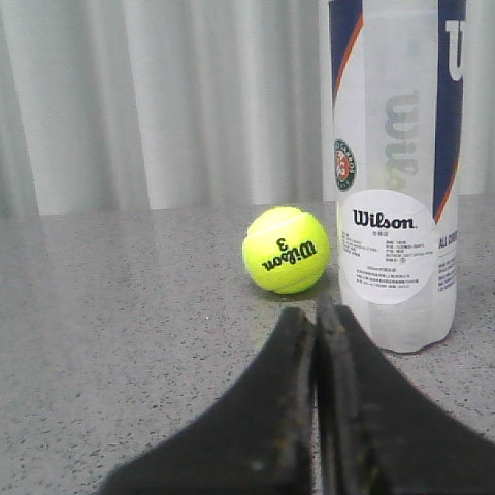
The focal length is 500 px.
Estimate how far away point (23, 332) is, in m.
0.365
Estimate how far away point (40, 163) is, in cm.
65.6
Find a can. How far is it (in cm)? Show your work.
Location: (395, 174)
Opposite edges: (333, 176), (456, 176)
Span in pixels = 456 - 333 = 123 px
Real span ≈ 7.1 cm
Distance = focal length * real span / span in pixels = 500 * 7.1 / 123 = 28.9 cm
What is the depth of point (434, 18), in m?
0.252
